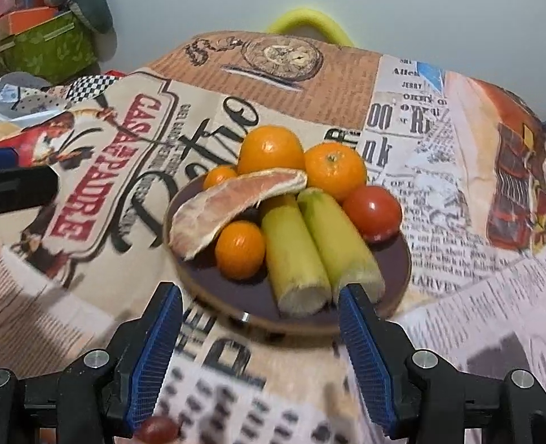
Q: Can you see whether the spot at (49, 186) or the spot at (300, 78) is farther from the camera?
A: When the spot at (49, 186) and the spot at (300, 78) are compared by camera distance, the farther is the spot at (300, 78).
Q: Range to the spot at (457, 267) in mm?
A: Looking through the camera, the spot at (457, 267) is about 263 millimetres away.
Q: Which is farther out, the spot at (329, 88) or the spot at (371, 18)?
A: Ranking the spot at (329, 88) and the spot at (371, 18) by depth, the farther comes out as the spot at (371, 18).
